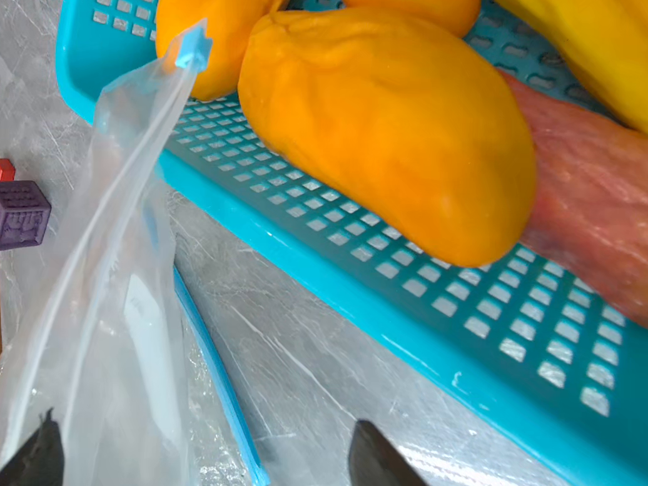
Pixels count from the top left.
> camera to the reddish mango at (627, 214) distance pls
around 0.17 metres
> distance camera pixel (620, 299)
around 0.18 metres
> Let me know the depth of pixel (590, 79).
around 0.18 metres
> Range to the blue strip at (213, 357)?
around 0.32 metres
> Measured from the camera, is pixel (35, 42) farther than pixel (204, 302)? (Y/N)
Y
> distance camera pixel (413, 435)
around 0.27 metres
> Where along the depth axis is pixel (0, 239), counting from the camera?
around 0.40 metres
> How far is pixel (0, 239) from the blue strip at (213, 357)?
around 0.29 metres
